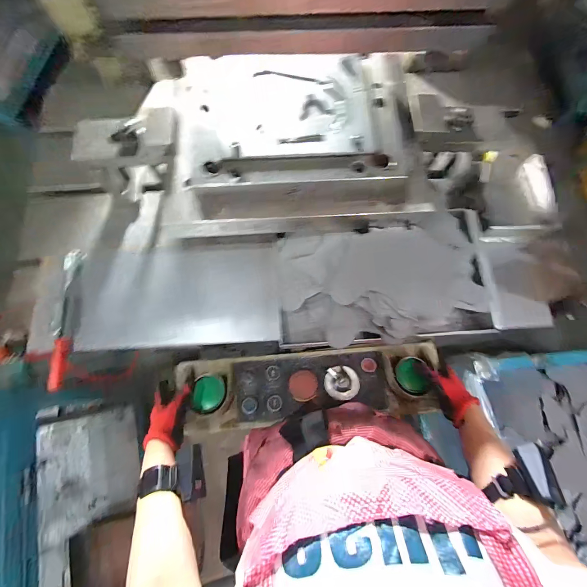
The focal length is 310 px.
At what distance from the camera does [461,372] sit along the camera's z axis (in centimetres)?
95.4

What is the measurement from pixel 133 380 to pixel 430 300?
48.72 inches

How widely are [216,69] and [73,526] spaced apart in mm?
1587

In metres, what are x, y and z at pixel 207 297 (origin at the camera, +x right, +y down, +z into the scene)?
(-0.174, 0.009, 0.622)

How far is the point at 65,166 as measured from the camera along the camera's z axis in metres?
0.719

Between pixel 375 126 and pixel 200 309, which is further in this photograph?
pixel 200 309

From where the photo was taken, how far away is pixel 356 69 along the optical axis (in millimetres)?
508

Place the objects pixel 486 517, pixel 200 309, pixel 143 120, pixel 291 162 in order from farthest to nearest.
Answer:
pixel 200 309 > pixel 143 120 > pixel 291 162 > pixel 486 517

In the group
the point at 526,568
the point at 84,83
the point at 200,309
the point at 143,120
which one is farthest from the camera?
the point at 84,83

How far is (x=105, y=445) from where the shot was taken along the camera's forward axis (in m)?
1.229

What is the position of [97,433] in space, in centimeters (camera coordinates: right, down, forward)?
(-78.1, 55.8, 122.4)

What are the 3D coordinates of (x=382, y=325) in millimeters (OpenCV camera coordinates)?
(152, 55, 523)

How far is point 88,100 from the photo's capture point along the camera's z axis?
28.81 inches

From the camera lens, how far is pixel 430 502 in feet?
0.792

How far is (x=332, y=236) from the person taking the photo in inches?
21.90

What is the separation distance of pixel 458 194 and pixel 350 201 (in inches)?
12.05

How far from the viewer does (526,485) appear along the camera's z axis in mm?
377

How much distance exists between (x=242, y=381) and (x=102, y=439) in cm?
97.3

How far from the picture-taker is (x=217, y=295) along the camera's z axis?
0.622 metres

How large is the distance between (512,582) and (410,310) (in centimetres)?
34.1

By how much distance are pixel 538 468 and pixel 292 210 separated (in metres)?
0.486

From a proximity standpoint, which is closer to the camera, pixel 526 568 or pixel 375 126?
pixel 526 568

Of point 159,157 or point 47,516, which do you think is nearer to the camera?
point 159,157
